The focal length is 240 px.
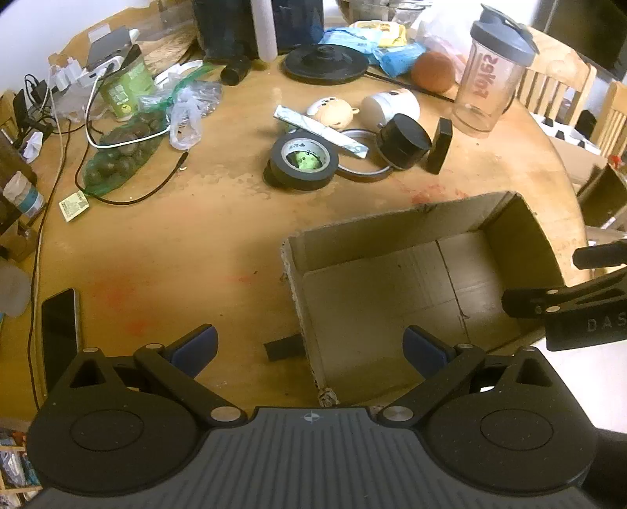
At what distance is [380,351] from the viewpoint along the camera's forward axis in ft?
0.563

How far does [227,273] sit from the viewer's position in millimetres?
198

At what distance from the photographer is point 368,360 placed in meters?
0.169

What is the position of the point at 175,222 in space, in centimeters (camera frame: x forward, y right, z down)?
(22.1, -14.3, -4.3)

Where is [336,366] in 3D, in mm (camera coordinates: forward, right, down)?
(169, 18, 77)

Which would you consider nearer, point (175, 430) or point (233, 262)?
point (175, 430)

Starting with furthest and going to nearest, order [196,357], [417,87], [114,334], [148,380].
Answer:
[417,87] → [114,334] → [196,357] → [148,380]

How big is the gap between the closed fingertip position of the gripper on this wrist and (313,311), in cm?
5.4

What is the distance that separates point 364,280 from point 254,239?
0.101m

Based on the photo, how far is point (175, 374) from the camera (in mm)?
67

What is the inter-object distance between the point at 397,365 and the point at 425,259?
0.309 ft

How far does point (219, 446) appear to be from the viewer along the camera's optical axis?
0.136 ft

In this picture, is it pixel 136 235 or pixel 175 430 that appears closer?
pixel 175 430

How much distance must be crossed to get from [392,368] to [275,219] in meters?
0.161

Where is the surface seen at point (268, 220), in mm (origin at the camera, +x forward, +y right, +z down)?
(217, -41, -40)

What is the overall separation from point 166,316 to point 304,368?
0.419 feet

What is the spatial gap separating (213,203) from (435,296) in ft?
0.749

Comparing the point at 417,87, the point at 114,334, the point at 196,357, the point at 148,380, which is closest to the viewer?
the point at 148,380

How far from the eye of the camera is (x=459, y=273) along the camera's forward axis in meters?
0.192

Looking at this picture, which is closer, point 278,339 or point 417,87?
point 278,339

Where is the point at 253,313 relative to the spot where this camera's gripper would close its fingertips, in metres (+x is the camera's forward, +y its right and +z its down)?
(0.054, -0.047, 0.004)

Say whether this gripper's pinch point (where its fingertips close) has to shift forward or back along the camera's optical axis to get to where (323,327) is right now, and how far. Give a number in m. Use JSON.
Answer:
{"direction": "forward", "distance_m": 0.049}

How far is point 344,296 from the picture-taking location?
0.188m

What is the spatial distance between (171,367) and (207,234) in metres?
0.165

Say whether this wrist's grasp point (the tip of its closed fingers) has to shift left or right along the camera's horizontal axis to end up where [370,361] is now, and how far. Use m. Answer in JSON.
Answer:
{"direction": "right", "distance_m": 0.043}

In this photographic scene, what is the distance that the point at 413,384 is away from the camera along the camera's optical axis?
16.3 cm

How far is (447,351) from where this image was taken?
0.276ft
